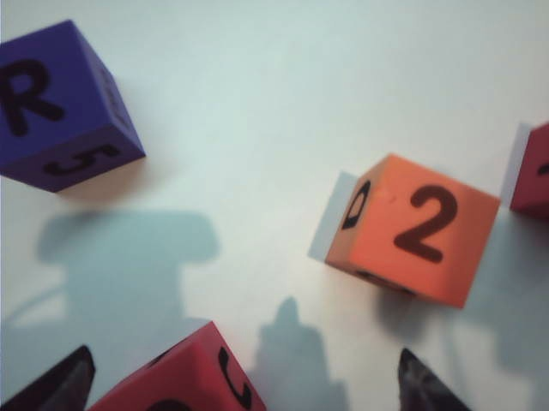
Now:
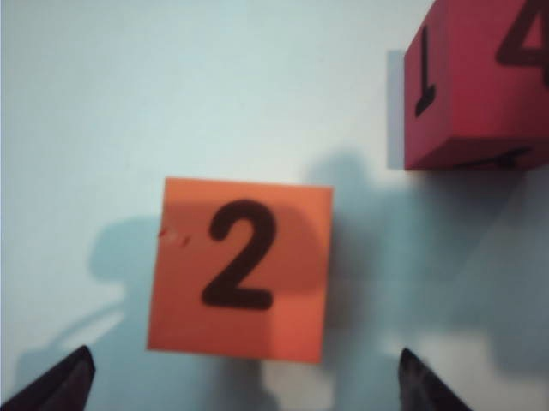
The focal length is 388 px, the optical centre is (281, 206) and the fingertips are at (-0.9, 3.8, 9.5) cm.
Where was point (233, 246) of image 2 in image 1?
[425, 214]
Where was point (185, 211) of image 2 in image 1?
[397, 180]
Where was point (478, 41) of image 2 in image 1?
out of view
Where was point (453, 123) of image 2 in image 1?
out of view
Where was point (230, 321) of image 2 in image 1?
[410, 262]
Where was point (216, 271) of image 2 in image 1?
[408, 227]
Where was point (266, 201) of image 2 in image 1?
[454, 192]
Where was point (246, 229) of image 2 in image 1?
[436, 206]
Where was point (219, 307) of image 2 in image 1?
[404, 251]
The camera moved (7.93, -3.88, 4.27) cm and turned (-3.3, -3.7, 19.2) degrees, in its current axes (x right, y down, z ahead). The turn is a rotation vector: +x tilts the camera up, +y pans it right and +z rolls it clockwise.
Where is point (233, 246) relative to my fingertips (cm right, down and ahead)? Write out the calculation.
Match in image 1: (425, 214)
Lens distortion: small
With the camera's turn undone = (425, 214) rotated by (3.3, 3.7, -19.2) degrees = (445, 138)
Disparity in x = 445 − 233 = 212 px
Pixels from centre = 445 − 281 = 164 px
Depth = (focal length × move right − pixels from centre × move ahead) ÷ disparity = (388 × 7.93 − 164 × 4.27) ÷ 212 = (3076.84 − 700.28) ÷ 212 = 2376.56 ÷ 212 = 11.2 cm
Right of the camera = (x − centre x) × depth ÷ focal length = (233 − 281) × 11.2 ÷ 388 = -1.4 cm
Down from the camera = (y − centre y) × depth ÷ focal length = (246 − 206) × 11.2 ÷ 388 = 1.2 cm
Offset = (right, down, depth) − fingertips = (-1.4, 1.2, 11.2) − (-0.9, 3.8, 9.5) = (-0.5, -2.6, 1.7) cm
Between the fingers? no
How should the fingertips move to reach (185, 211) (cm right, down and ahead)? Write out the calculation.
Match in image 1: (397, 180)
Lens distortion: small
With the camera's turn undone = (397, 180) rotated by (3.3, 3.7, -19.2) degrees = (406, 115)
Disparity in x = 406 − 185 = 221 px
Pixels from centre = 406 − 281 = 125 px
Depth = (focal length × move right − pixels from centre × move ahead) ÷ disparity = (388 × 7.93 − 125 × 4.27) ÷ 221 = (3076.84 − 533.75) ÷ 221 = 2543.09 ÷ 221 = 11.5 cm
Right of the camera = (x − centre x) × depth ÷ focal length = (185 − 281) × 11.5 ÷ 388 = -2.8 cm
Down from the camera = (y − centre y) × depth ÷ focal length = (211 − 206) × 11.5 ÷ 388 = 0.1 cm
Offset = (right, down, depth) − fingertips = (-2.8, 0.1, 11.5) − (-0.9, 3.8, 9.5) = (-1.9, -3.7, 2.0) cm
Between the fingers? no
